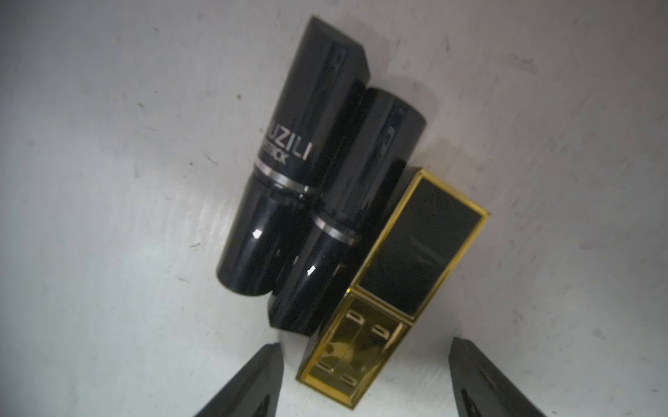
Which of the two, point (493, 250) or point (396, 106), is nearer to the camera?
point (396, 106)

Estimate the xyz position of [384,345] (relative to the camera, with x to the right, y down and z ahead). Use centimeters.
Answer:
(1.2, 4.0, 7.8)

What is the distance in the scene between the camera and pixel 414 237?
68 mm

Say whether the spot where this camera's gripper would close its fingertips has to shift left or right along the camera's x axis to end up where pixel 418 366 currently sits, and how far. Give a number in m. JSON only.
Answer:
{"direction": "right", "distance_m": 0.025}

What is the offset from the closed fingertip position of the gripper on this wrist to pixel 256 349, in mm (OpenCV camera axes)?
(-46, 4, 8)

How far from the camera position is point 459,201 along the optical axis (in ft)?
0.216

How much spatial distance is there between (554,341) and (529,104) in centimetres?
8.8

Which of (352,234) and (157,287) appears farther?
(157,287)

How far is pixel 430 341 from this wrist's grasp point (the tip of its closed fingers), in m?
0.029

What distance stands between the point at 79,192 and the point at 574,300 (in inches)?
7.69

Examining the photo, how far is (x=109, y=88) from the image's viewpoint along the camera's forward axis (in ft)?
0.264

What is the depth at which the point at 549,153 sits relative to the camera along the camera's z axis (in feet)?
0.262

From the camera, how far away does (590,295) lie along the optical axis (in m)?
0.090

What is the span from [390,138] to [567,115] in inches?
2.43

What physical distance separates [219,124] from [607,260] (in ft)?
0.490

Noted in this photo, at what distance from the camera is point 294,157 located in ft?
0.221

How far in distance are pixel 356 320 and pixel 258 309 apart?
0.047 meters

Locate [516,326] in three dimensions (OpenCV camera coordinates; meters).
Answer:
(0.068, 0.041, 0.095)

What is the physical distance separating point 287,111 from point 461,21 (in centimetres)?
6.0

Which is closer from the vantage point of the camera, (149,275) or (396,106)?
(396,106)

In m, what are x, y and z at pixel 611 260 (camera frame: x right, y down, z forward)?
(0.098, 0.015, 0.087)

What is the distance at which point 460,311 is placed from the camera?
94 millimetres

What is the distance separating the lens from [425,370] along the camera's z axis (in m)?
0.101

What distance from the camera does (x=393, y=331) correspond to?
0.249ft
